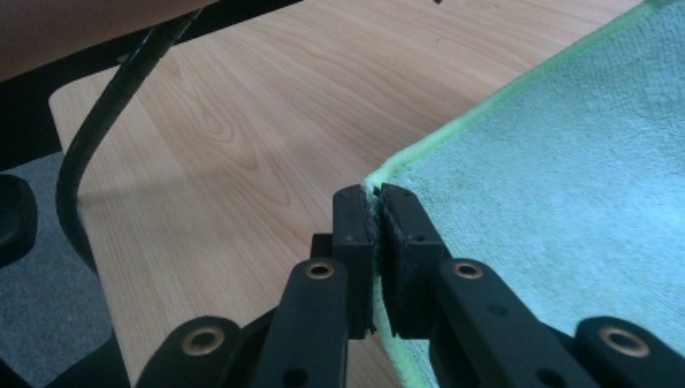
How far off is the wooden tabletop at column 267, row 122 from whoever took this picture? In centimetres, please. Roughly is fine. Use a full sentence.
Answer: The z-distance from the camera to the wooden tabletop at column 267, row 122 is 26 centimetres.
Report the depth value at the spot at pixel column 254, row 146. In centimetres, please. Roughly is fine. Use a full sentence.
Answer: Relative to the camera, the spot at pixel column 254, row 146 sits at a depth of 24 centimetres.
nearer the camera? the spot at pixel column 121, row 286 or the spot at pixel column 509, row 31
Use a full sentence.
Answer: Looking at the spot at pixel column 121, row 286 and the spot at pixel column 509, row 31, what sits nearer the lens is the spot at pixel column 121, row 286.
Camera-to-spot at pixel column 404, row 75 range? In centimetres, please. Roughly is fine. Use a full sentence.
Answer: As far as I can tell, the spot at pixel column 404, row 75 is 28 centimetres from the camera.
